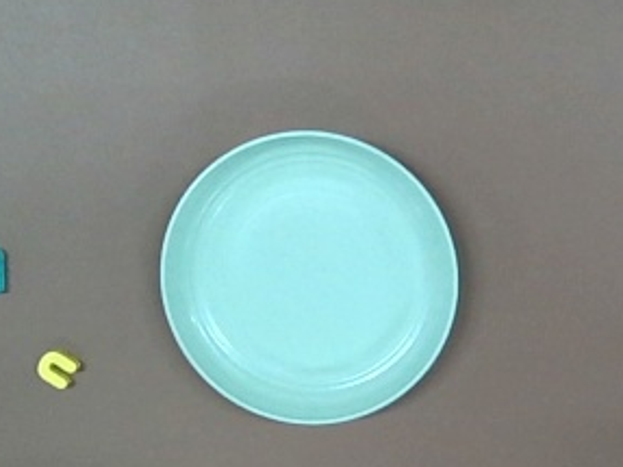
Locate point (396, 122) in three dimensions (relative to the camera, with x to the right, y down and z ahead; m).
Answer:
(0.058, -0.073, 0.568)

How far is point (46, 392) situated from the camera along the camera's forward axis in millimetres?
627

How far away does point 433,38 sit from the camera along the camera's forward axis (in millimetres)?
559

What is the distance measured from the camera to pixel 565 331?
569 mm

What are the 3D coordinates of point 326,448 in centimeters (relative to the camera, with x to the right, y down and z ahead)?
(1.1, 15.6, 60.3)

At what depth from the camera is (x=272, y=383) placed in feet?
1.946

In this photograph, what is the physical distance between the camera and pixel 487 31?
1.815 ft

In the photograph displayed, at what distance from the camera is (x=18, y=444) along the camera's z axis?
2.083 feet

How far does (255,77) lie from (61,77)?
0.424 feet

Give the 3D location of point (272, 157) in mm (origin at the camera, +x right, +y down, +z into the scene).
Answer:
(-24, -49, 570)

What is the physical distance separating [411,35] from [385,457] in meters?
0.294

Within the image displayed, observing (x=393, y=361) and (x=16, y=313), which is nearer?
(x=393, y=361)

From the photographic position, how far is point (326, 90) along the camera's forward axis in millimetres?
572

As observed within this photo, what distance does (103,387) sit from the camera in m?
0.620

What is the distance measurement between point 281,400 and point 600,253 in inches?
9.62

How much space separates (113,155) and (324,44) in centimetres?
16.1

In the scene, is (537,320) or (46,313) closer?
(537,320)

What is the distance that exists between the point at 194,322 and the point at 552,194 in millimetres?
260

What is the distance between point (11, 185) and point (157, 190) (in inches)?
3.94

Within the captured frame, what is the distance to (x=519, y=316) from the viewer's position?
0.572 meters

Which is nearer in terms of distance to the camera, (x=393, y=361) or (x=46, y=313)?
(x=393, y=361)
